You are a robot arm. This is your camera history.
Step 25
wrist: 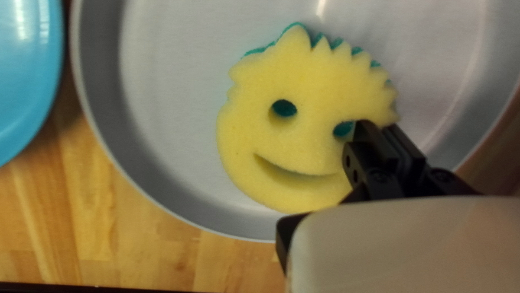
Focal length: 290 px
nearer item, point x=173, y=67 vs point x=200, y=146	point x=173, y=67
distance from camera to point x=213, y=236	0.257 m
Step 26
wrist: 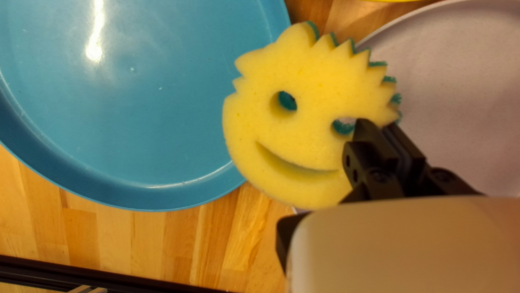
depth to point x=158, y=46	0.217 m
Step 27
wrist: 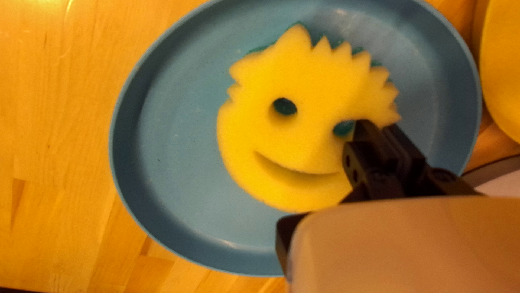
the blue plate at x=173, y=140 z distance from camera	0.204 m
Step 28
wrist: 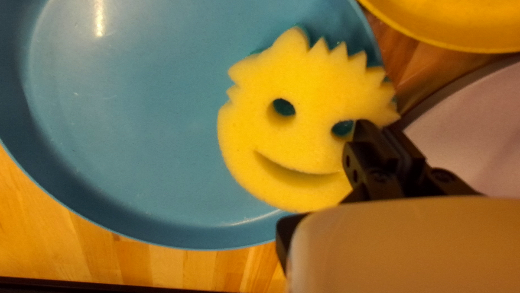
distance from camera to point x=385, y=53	0.182 m
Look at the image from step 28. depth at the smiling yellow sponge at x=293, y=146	0.163 m
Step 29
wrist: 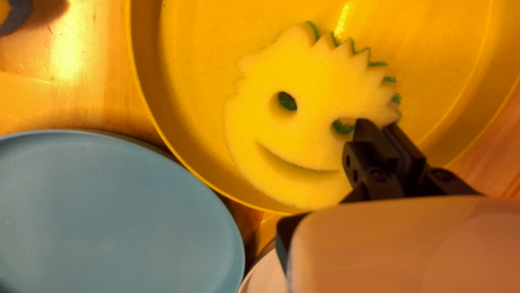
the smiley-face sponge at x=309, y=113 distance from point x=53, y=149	0.192 m
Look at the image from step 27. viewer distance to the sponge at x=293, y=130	0.156 m
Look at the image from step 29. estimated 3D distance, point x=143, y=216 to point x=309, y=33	0.203 m
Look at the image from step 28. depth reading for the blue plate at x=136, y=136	0.215 m
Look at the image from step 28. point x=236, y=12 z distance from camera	0.162 m
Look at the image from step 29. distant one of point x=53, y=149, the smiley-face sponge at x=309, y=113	point x=53, y=149
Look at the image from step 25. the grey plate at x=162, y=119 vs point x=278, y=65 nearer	point x=278, y=65
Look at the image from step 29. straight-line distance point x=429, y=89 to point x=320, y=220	0.187 m
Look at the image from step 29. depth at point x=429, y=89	0.213 m
